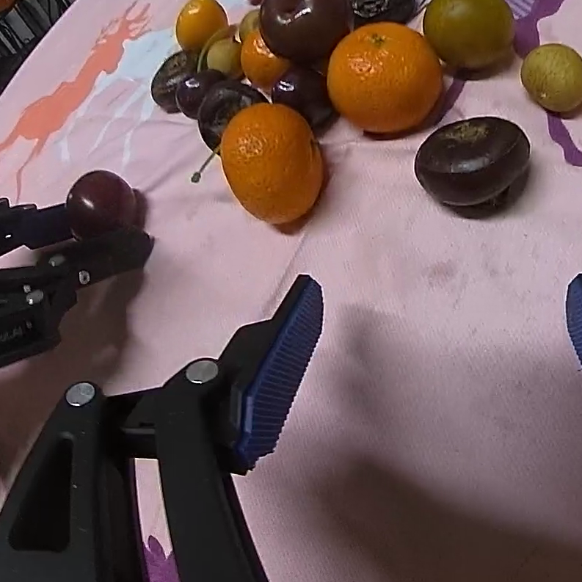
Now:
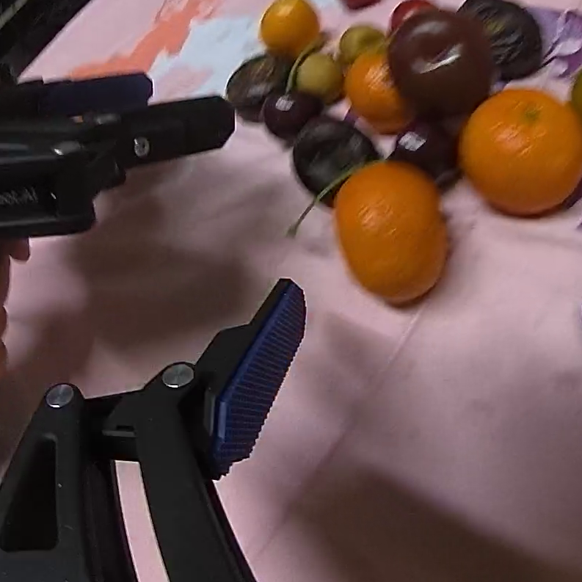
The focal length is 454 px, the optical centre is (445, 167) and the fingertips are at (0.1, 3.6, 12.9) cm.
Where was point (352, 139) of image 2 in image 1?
[243, 97]
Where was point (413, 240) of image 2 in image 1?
[281, 160]
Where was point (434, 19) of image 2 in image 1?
out of view
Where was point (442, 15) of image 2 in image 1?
out of view
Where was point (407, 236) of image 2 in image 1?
[274, 156]
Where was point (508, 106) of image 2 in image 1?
[359, 39]
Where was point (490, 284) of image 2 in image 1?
[365, 198]
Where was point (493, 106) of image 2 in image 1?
[347, 42]
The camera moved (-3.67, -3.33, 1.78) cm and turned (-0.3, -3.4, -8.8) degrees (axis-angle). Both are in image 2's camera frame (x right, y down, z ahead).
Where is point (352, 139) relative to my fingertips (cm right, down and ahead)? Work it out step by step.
In image 1: (243, 97)
Lens distortion: too large to triangulate
Estimated depth: about 17.0 cm
Right of the camera = (x - centre x) * depth / focal length = (352 - 445) * 17.0 / 454 = -3.5 cm
Down from the camera = (y - centre y) * depth / focal length = (139 - 167) * 17.0 / 454 = -1.0 cm
Offset = (right, down, depth) - fingertips = (-3.5, -1.0, 17.0) - (0.1, 3.6, 12.9) = (-3.6, -4.6, 4.1) cm
Is that point where the fingertips would close? no
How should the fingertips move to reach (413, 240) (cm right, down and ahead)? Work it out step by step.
In image 1: (281, 160)
Lens distortion: small
Corrected for the turn = (281, 160) rotated by (0.3, 3.4, 8.8) degrees = (314, 135)
Parallax in y = 135 - 240 = -105 px
Pixels from centre = 135 - 167 = -32 px
Depth = (focal length * move down - pixels from centre * move ahead) / parallax = (454 * (-3.33) - (-32) * 1.78) / (-105) = (-1511.82 - (-56.96)) / (-105) = -1454.86 / (-105) = 13.9 cm
Right of the camera = (x - centre x) * depth / focal length = (413 - 445) * 13.9 / 454 = -1.0 cm
Down from the camera = (y - centre y) * depth / focal length = (240 - 167) * 13.9 / 454 = 2.2 cm
Offset = (right, down, depth) - fingertips = (-1.0, 2.2, 13.9) - (0.1, 3.6, 12.9) = (-1.1, -1.4, 1.0) cm
Is that point where the fingertips would close? maybe
